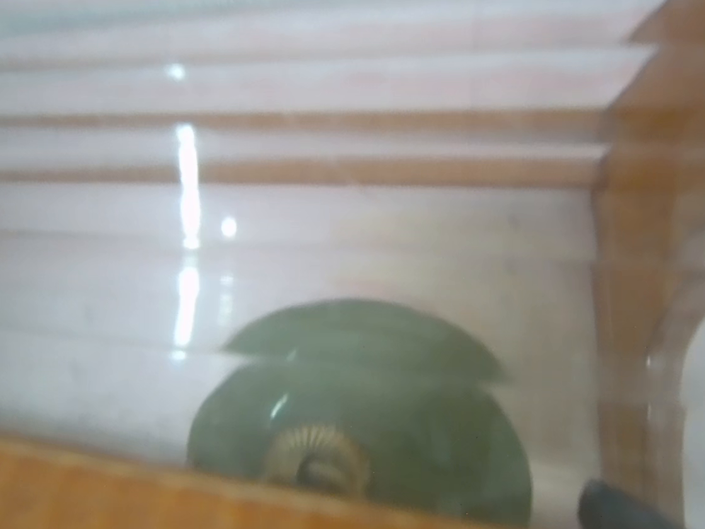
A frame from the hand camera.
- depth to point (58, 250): 25.0 cm
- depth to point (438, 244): 19.9 cm
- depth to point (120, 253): 24.1 cm
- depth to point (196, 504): 7.9 cm
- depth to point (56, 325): 23.4 cm
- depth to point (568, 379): 16.8 cm
